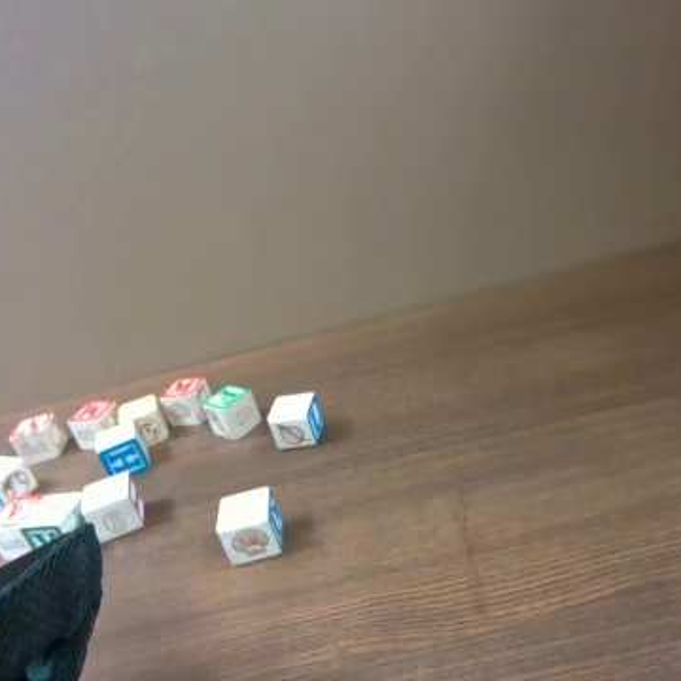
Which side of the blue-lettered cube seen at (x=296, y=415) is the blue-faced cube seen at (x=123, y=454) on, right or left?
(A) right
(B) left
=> (B) left
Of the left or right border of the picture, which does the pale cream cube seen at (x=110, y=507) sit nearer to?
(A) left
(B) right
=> (A) left
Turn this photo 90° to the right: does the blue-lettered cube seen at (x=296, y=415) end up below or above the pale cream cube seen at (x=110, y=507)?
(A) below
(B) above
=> (A) below
